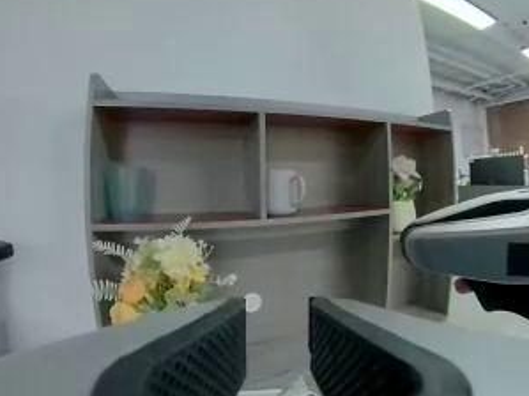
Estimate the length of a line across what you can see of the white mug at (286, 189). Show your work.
Real span ≈ 9.3 cm
Endpoints: (286, 168), (286, 214)
Span in the image = 214 − 168 = 46 px
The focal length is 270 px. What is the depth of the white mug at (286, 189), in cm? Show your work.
Distance = focal length × real span ÷ span in the image = 270 × 9.3 ÷ 46 = 54.6 cm
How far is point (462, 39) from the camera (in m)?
2.847
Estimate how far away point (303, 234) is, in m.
0.659
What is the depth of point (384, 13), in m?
0.787
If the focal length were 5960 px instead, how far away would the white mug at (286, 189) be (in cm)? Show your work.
Distance = focal length × real span ÷ span in the image = 5960 × 9.3 ÷ 46 = 1205.0 cm
